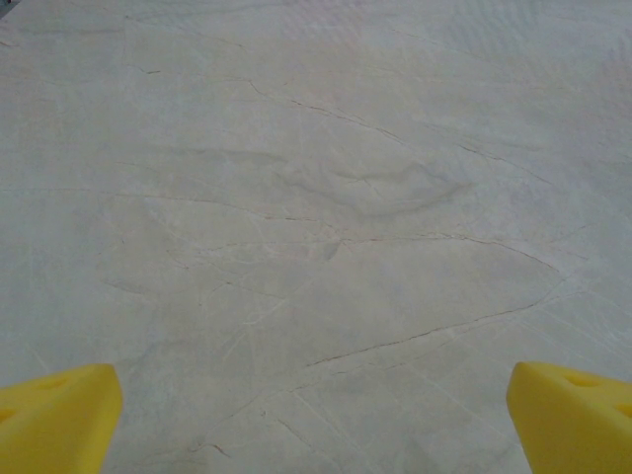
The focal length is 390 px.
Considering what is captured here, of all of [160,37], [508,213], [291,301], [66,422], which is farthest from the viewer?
[160,37]

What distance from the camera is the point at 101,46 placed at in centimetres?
26.7

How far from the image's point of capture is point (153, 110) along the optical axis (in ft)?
0.749

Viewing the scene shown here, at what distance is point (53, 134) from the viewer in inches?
8.42

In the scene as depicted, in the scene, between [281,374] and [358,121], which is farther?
[358,121]

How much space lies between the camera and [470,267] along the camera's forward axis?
0.170 m

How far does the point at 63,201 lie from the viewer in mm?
186

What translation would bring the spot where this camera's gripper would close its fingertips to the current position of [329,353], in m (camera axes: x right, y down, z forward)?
(0.006, 0.008, 0.054)

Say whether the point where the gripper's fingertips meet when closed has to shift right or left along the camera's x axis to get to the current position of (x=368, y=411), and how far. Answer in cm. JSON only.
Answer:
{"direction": "right", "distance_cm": 2.0}

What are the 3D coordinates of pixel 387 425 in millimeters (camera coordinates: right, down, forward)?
(26, 64, 132)

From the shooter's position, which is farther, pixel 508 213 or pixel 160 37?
pixel 160 37

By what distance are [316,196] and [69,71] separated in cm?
19.1

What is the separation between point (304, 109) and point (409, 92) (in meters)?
0.069

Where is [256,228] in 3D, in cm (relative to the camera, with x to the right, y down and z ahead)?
(-2.5, -0.4, 17.9)

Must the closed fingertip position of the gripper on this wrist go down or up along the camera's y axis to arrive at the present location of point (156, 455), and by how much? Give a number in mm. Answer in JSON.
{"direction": "down", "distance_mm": 36}

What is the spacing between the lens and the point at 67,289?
15.9cm

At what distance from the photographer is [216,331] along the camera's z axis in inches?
5.91

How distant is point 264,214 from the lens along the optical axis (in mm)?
184

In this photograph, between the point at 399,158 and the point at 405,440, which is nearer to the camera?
the point at 405,440

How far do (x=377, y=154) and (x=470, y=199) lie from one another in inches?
2.11

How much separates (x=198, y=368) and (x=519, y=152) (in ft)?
0.650

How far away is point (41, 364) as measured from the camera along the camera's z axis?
0.141 m

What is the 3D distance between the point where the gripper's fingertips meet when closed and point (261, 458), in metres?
0.052

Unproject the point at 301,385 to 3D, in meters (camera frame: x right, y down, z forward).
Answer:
(-0.003, 0.053, 0.139)

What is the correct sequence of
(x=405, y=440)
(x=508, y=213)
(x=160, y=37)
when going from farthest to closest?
(x=160, y=37), (x=508, y=213), (x=405, y=440)

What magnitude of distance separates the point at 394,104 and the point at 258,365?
175mm

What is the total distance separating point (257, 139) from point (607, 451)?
0.193 m
